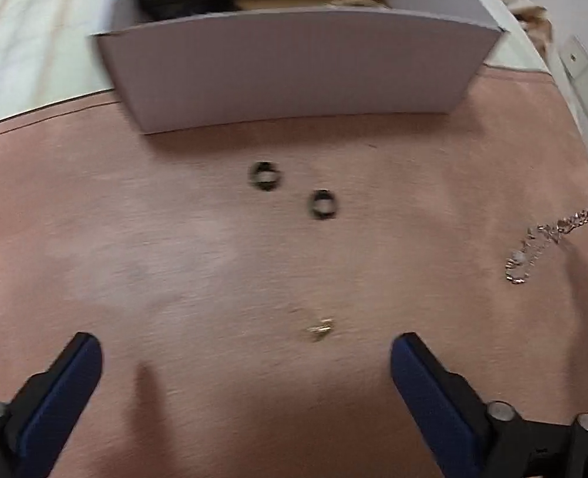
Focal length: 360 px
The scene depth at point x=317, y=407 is one hundred thirty-nine millimetres.
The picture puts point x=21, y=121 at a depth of one hundred sixty-four millimetres.
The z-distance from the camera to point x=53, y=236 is one hundred forty-seven millimetres.
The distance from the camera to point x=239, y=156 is one hundred seventy millimetres.
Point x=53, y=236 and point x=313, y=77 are one hundred forty-five millimetres apart.
